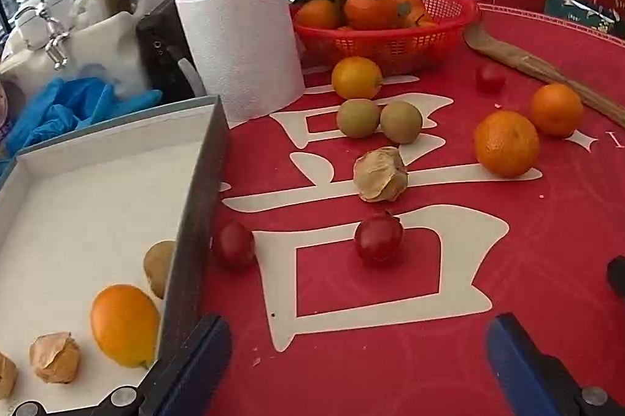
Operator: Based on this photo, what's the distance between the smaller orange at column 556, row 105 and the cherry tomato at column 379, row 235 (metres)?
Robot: Close to 0.148 metres.
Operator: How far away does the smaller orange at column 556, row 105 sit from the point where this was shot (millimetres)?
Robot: The smaller orange at column 556, row 105 sits about 208 millimetres away.
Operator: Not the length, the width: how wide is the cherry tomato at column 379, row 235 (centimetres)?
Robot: 2.2 centimetres, roughly.
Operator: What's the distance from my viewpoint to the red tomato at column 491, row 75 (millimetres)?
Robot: Its depth is about 257 millimetres.
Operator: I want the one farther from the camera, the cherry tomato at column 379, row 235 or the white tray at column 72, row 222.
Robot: The more distant is the white tray.
